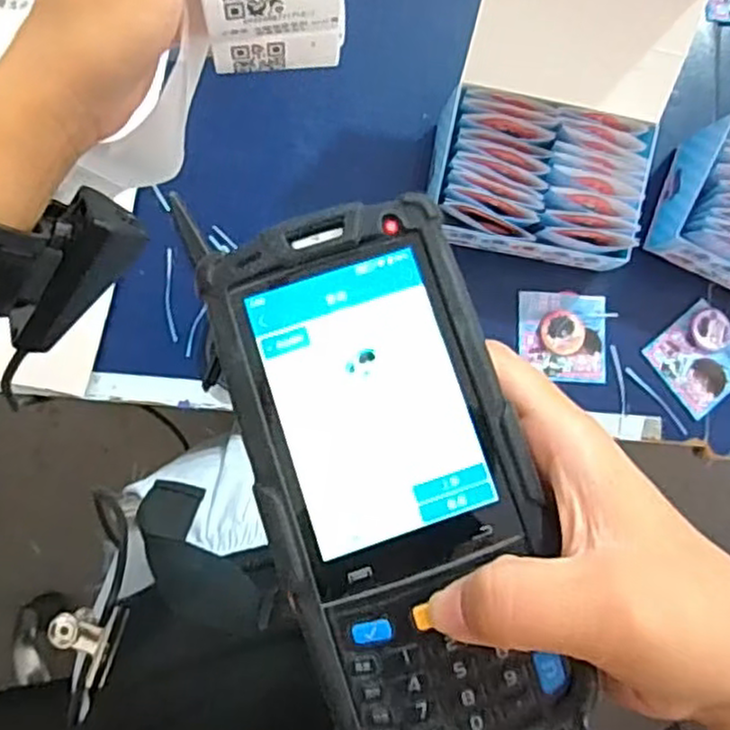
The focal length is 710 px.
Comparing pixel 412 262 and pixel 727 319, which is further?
pixel 727 319

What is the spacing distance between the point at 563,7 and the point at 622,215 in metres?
0.147

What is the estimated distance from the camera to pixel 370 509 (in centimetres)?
19.7

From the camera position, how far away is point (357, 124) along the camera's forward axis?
0.539 m

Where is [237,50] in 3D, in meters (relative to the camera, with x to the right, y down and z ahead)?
(-0.051, -0.126, 0.278)

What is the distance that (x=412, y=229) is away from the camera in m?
0.200

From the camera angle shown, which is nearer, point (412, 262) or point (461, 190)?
point (412, 262)

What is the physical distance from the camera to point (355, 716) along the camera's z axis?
0.620 feet

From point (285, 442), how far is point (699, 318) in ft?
1.500

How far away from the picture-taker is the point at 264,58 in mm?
284

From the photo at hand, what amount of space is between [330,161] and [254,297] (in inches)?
13.92

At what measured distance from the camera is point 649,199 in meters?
0.563

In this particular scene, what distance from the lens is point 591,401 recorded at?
1.802ft

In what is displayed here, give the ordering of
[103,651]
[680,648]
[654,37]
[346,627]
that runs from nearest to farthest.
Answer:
1. [680,648]
2. [346,627]
3. [103,651]
4. [654,37]

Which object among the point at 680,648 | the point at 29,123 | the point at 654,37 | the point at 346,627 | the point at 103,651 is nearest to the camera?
the point at 680,648

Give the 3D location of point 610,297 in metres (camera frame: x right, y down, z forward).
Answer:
(0.191, -0.053, 0.548)

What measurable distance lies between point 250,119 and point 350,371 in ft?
1.239

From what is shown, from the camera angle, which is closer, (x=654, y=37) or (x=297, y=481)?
(x=297, y=481)

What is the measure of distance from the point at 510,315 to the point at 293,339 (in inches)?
14.58

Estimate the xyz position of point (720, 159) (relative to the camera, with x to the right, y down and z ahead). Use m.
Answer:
(0.256, -0.148, 0.497)

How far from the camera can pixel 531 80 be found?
1.546ft

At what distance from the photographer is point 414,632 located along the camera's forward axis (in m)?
0.191

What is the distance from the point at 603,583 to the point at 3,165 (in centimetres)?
22.2
